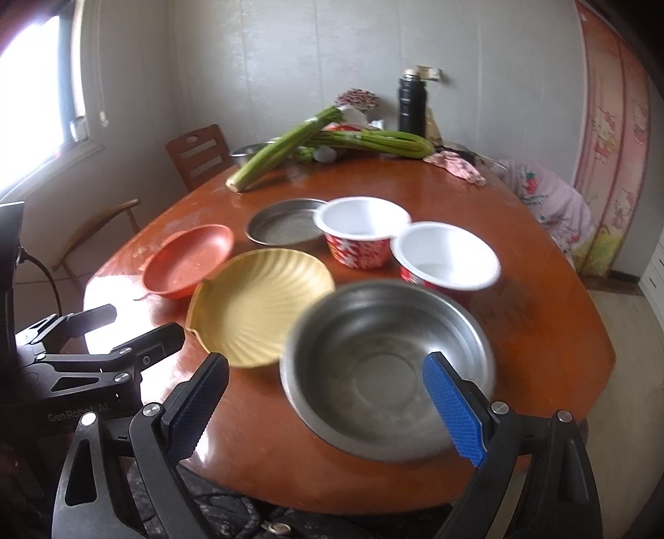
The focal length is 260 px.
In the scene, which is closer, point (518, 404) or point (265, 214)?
point (518, 404)

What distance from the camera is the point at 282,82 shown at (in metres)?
0.99

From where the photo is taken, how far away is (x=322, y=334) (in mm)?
194

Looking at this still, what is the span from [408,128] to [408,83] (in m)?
0.16

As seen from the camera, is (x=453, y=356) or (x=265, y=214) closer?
(x=453, y=356)

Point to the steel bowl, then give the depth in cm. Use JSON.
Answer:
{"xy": [386, 369], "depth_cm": 19.4}

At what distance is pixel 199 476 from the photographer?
0.13 meters

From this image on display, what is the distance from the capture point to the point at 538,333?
0.20 meters

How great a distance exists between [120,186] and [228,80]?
0.79m

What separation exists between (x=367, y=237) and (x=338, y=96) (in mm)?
1156

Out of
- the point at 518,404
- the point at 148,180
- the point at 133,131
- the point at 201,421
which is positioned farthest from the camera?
the point at 148,180

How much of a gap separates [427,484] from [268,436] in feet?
0.39

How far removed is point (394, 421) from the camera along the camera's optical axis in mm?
162

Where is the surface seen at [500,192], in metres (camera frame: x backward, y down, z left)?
(-0.487, -0.221, -0.419)

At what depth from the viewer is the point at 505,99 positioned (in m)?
0.79

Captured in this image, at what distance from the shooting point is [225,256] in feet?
0.94

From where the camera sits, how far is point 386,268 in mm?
295

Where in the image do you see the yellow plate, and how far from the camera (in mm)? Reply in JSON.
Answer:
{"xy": [262, 307], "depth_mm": 253}

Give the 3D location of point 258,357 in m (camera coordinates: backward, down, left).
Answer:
(-0.203, 0.061, 0.057)
